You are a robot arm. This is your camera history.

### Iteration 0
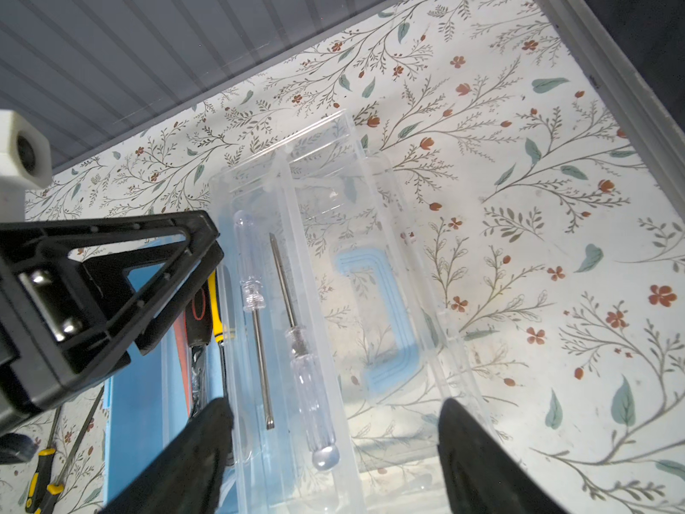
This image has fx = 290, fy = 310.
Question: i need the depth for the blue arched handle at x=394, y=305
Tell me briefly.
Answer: The blue arched handle at x=394, y=305 sits about 28.9 cm away.

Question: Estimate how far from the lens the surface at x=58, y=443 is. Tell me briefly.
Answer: Estimated at 36.5 cm.

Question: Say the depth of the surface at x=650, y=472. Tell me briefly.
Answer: I'd estimate 20.7 cm.

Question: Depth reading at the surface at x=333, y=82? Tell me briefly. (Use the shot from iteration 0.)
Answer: 39.5 cm or so.


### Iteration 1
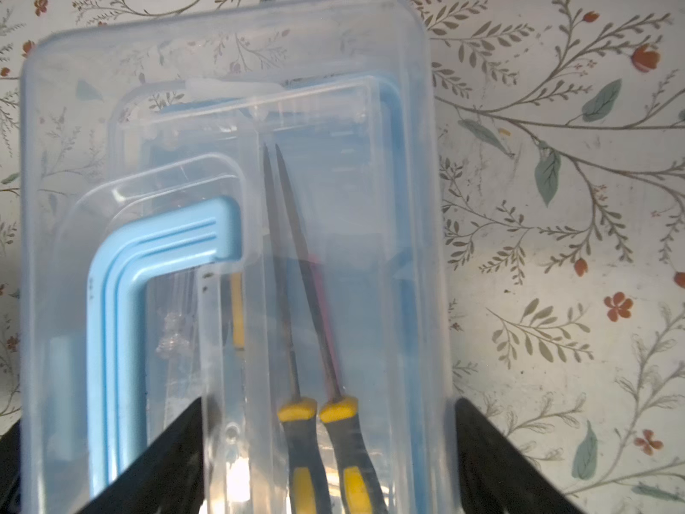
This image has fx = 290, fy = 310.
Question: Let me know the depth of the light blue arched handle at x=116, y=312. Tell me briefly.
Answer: Depth: 9.5 cm.

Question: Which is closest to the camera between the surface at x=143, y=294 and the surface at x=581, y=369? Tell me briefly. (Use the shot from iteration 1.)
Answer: The surface at x=143, y=294, it seems.

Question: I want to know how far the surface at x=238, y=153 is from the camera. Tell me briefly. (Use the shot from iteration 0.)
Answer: That's 41.2 cm.

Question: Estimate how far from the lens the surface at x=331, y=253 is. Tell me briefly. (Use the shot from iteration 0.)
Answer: I'd estimate 32.5 cm.

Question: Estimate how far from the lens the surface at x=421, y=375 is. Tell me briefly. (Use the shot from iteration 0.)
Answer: Depth: 26.4 cm.

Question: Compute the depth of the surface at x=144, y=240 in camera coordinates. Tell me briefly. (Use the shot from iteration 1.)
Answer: 9.6 cm or so.

